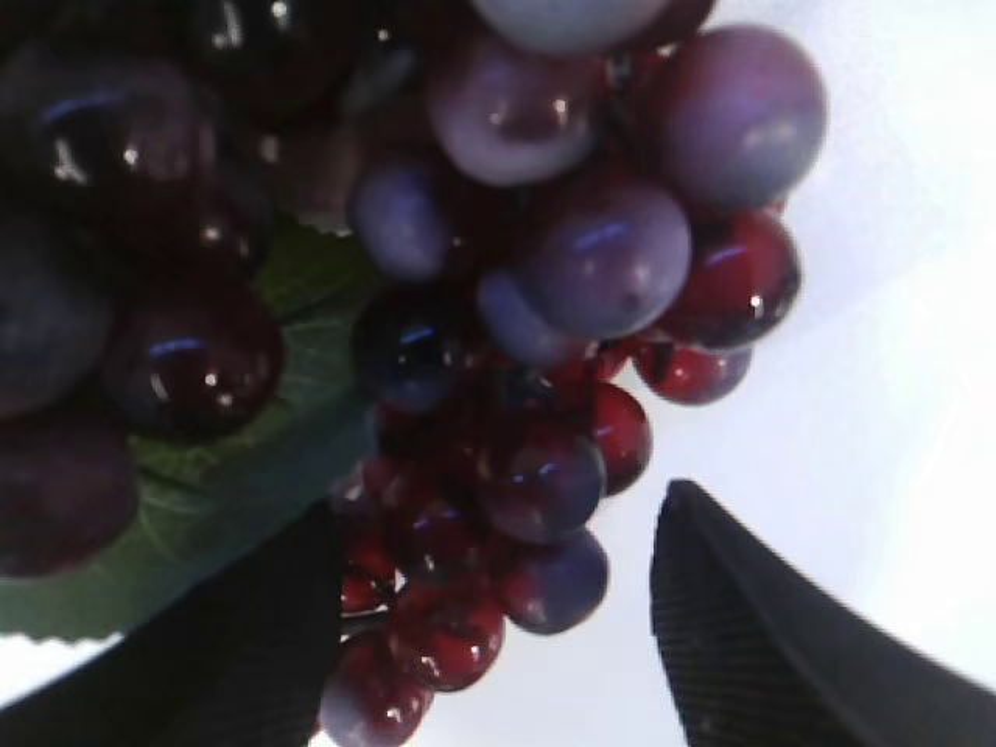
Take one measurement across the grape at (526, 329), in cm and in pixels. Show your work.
True size ≈ 1.5 cm
Edges: (477, 290), (566, 361)
Apparent size = sqrt((566 - 477)^2 + (361 - 290)^2) = 114 px
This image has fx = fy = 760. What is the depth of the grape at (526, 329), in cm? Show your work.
Distance = focal length * true size / apparent size = 760 * 1.5 / 114 = 10.0 cm
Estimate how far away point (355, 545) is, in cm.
14.9
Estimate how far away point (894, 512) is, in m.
0.182
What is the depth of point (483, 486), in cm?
10.6
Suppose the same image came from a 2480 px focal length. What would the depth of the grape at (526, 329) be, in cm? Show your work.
Distance = focal length * true size / apparent size = 2480 * 1.5 / 114 = 32.6 cm
